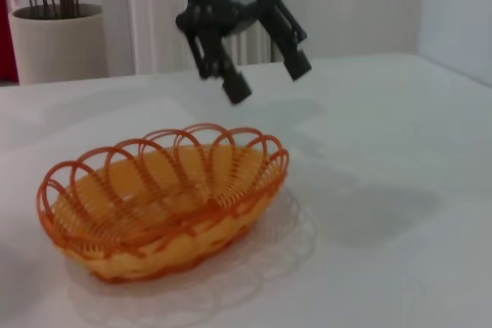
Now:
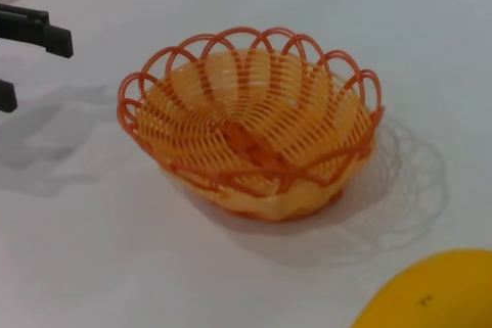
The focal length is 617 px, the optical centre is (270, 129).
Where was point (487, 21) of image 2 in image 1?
out of view
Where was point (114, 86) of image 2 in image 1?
hidden
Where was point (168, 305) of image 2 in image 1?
out of view
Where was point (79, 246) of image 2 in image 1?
out of view
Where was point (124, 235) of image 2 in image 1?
out of view
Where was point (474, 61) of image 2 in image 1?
out of view
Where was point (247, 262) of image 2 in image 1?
out of view
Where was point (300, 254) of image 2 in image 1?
out of view
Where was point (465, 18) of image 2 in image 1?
out of view
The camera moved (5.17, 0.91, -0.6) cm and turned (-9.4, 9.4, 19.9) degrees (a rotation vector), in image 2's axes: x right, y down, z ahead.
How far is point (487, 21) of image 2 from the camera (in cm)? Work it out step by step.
In image 1: out of view, so can't triangulate
Depth by eye ≈ 43.7 cm
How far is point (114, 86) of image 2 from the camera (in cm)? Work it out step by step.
In image 1: hidden, so can't triangulate
Depth by eye ≈ 48.4 cm
